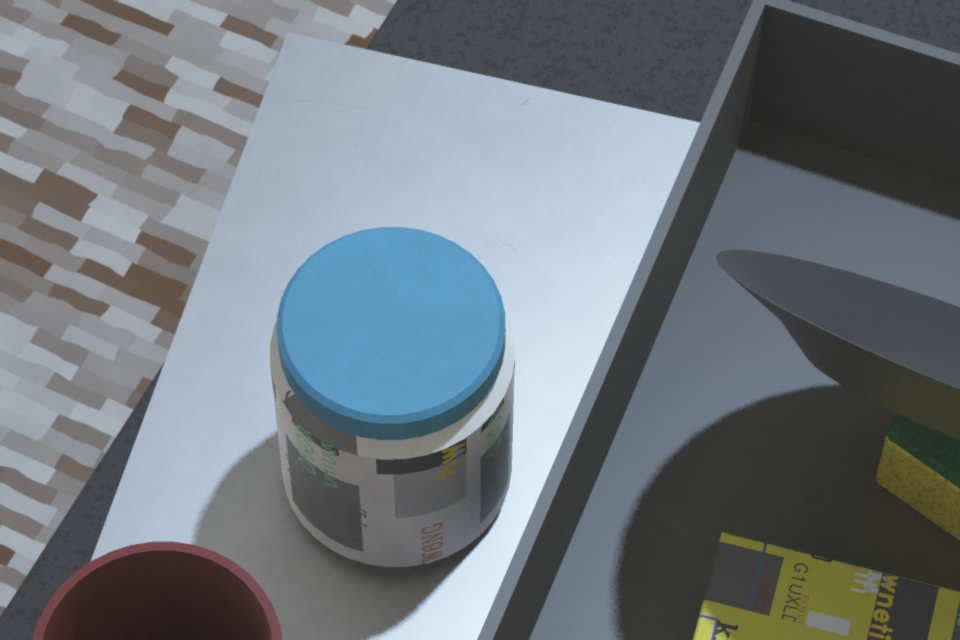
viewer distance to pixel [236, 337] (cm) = 108
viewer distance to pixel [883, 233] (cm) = 110
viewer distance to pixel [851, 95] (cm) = 109
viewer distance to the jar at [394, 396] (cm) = 95
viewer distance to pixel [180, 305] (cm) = 217
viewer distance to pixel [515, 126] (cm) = 113
